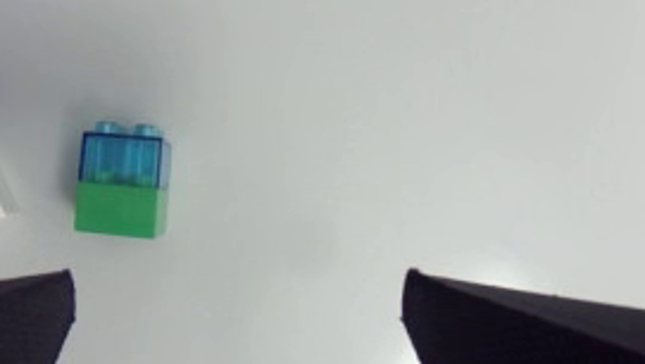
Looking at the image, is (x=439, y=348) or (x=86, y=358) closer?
(x=439, y=348)

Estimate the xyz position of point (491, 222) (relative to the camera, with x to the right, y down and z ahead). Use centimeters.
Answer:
(8.0, 2.0, 24.7)

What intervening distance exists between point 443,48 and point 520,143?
59 mm

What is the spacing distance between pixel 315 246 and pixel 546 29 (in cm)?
15.9

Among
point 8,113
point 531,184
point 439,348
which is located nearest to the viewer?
point 439,348

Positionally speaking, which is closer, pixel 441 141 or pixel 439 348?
pixel 439 348

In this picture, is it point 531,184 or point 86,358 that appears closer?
point 86,358

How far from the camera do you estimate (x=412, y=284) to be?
0.349 ft

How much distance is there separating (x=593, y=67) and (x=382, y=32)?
120 millimetres

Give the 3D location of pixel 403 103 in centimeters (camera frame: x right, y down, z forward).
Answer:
(3.7, -3.5, 24.1)

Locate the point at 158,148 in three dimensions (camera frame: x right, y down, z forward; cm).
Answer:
(-6.1, -1.2, 19.5)

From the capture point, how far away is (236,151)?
0.229m

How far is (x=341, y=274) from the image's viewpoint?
0.773ft

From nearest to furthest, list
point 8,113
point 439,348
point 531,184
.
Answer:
point 439,348 < point 8,113 < point 531,184

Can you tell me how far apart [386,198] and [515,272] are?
76 millimetres

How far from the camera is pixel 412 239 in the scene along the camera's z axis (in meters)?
0.241

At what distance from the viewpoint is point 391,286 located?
0.785ft

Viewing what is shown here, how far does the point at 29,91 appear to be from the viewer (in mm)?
214

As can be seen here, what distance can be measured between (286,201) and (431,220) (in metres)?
0.066

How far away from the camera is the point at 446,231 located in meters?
0.243

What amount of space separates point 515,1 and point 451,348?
0.213m

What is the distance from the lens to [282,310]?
0.231m

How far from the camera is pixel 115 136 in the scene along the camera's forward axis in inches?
7.55
